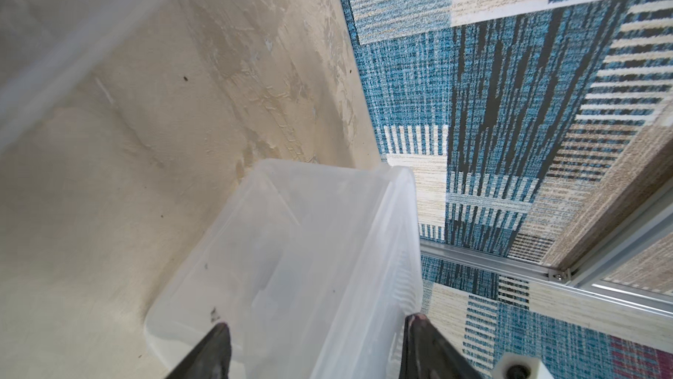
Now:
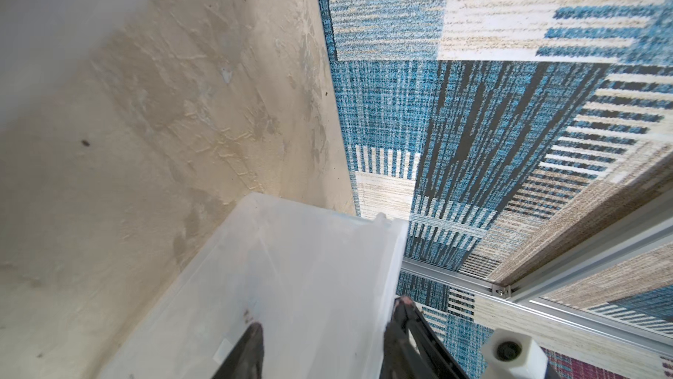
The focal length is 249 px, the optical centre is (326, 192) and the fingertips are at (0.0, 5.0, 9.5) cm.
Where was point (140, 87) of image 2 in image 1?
[214, 46]
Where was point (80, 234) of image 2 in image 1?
[182, 140]
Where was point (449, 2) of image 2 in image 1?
out of view
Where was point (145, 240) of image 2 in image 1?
[218, 158]
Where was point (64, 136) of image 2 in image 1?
[175, 72]
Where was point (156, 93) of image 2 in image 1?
[223, 51]
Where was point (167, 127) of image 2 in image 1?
[230, 77]
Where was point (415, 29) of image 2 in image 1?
[427, 1]
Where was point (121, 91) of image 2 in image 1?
[204, 47]
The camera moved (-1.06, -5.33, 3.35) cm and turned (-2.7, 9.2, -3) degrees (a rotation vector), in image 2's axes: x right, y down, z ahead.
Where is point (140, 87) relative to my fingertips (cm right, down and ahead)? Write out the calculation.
Same point in image 1: (214, 46)
Lens distortion: small, but non-square pixels can throw off triangulation
Estimated depth ≈ 10.0 cm
Right of the camera ≈ -7.5 cm
Down from the camera ≈ -4.0 cm
Offset = (right, down, depth) - fingertips = (-7.5, -4.0, 10.0) - (0.0, 5.0, 9.5) = (-7.5, -9.0, 0.5) cm
If I closed now, would that point be between the fingertips? no
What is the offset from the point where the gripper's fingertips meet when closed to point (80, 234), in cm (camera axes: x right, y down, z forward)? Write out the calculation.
Same point in image 1: (182, 140)
Lens distortion: small
Corrected for the turn = (182, 140) rotated by (2.7, -9.2, 3) degrees = (124, 111)
Shift in y = 111 - 234 = -123 px
Pixels from centre = 111 - 192 = -81 px
Depth = (focal length × move down - pixels from centre × move ahead) / shift = (249 × (-5.33) - (-81) × 3.35) / (-123) = (-1327.17 - (-271.35)) / (-123) = -1055.82 / (-123) = 8.6 cm
Right of the camera = (x - centre x) × depth / focal length = (80 - 326) × 8.6 / 249 = -8.5 cm
Down from the camera = (y - centre y) × depth / focal length = (234 - 192) × 8.6 / 249 = 1.5 cm
Offset = (right, down, depth) - fingertips = (-8.5, 1.5, 8.6) - (0.0, 5.0, 9.5) = (-8.5, -3.5, -0.9) cm
If I closed now, would that point be between the fingertips? no
